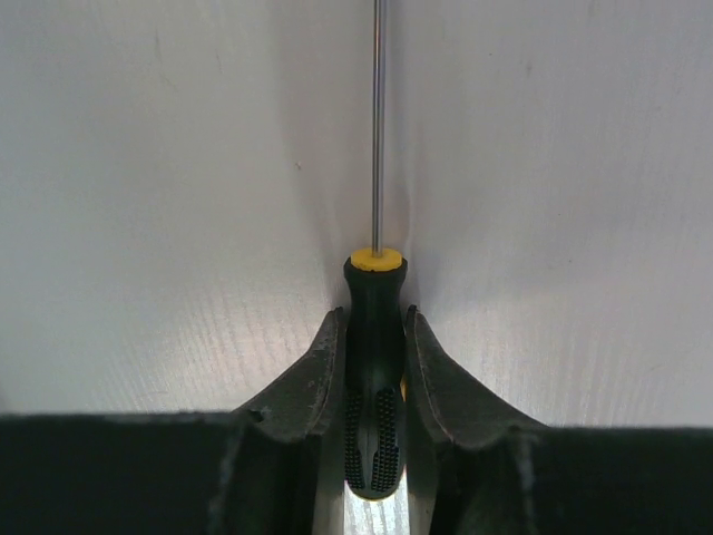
Compared with the surface at (412, 48), is the surface at (533, 407) farther from the camera? Write 1 for yes and 0 for no.
1

I'm wondering how far the surface at (533, 407) is from the surface at (514, 289). Roughly is fine. Use a full sentence.
The segment joining the surface at (514, 289) and the surface at (533, 407) has a length of 5 cm.

i need the depth for the surface at (262, 448)
Roughly is fine. Use a full sentence.
In camera coordinates, the surface at (262, 448) has a depth of 4 cm.

Please determine how far apart the surface at (412, 48) and the surface at (96, 407) are. Roughly is fine. Use a full sentence.
The straight-line distance between the surface at (412, 48) and the surface at (96, 407) is 16 cm.

The surface at (96, 407) — depth? Roughly is fine. Use a full sentence.
Seen from the camera, the surface at (96, 407) lies at a depth of 18 cm.

distance from camera to the surface at (514, 289)? Roughly is fine. Use a full sentence.
From the lens, the surface at (514, 289) is about 14 cm away.

Is distance camera to the surface at (304, 300) smaller than 40 cm? Write 1 for yes and 0 for no.
1

